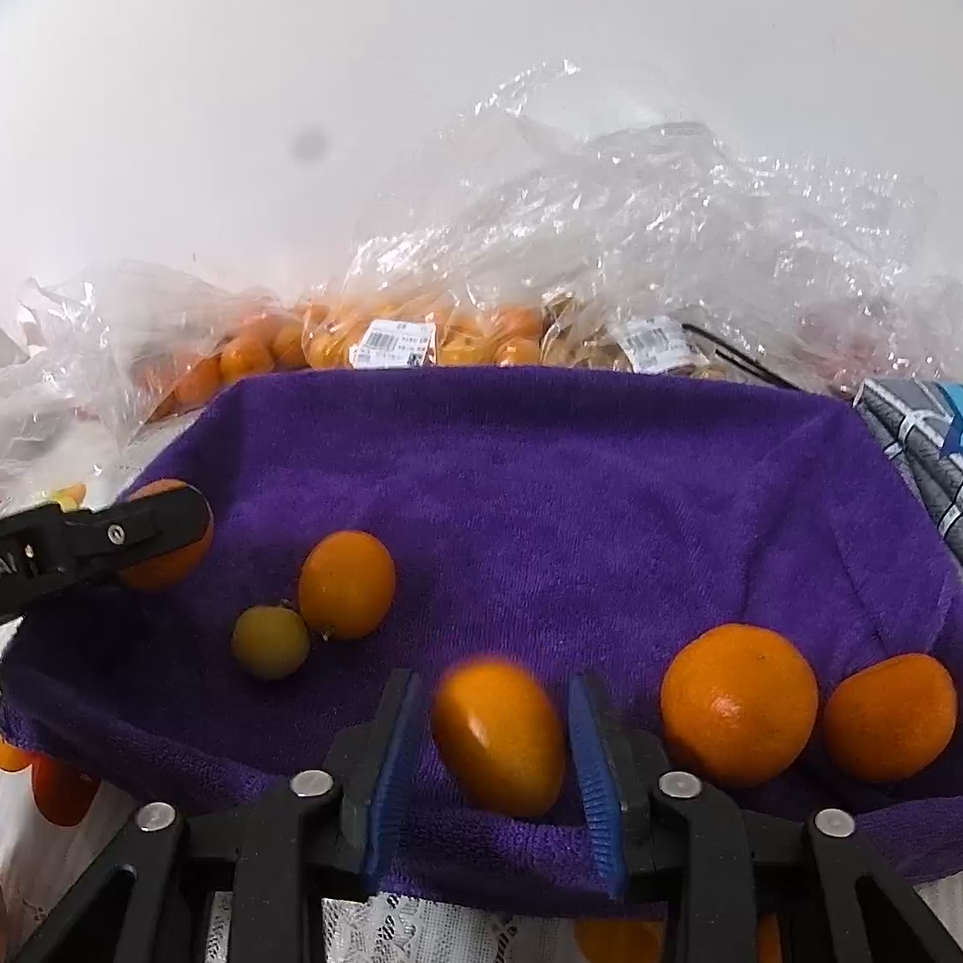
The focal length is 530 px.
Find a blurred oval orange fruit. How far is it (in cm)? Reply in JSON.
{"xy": [499, 734], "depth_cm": 11.3}
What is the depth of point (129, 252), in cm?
36.5
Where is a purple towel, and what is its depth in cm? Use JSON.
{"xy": [571, 500], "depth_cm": 21.6}
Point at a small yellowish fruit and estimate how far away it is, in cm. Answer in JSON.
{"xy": [270, 641], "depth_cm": 15.0}
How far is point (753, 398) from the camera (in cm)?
22.0
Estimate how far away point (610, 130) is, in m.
0.274
